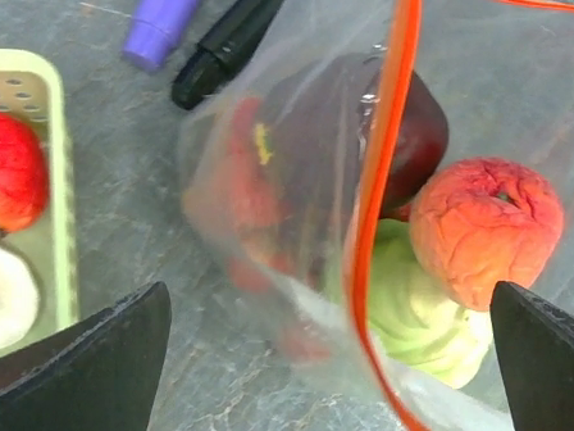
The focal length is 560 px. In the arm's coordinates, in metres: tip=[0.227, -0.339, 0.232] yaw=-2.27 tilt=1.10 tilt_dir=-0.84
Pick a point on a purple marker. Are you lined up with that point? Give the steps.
Purple marker: pixel (160, 32)
Spot straight below the gripper: (246, 321)
Offset right in the picture ≈ -0.060 m
Offset up in the picture ≈ 0.176 m
Picture right, in the arm's axes = (cos(yaw), sin(yaw)) = (cos(-2.27), sin(-2.27)) = (-0.644, -0.765)
Picture up, in the arm's axes = (-sin(yaw), cos(yaw)) = (0.765, -0.644)
Move = offset right * picture right + offset up * picture up = -0.060 * (-0.644, -0.765) + 0.176 * (0.765, -0.644) = (0.173, -0.067) m
Target = tip + move = (0.227, -0.339) + (0.173, -0.067) = (0.400, -0.406) m
Distance to move = sqrt(0.173^2 + (-0.067)^2) = 0.186 m
Lined up (within 0.02 m)? 0.186 >= 0.02, so no
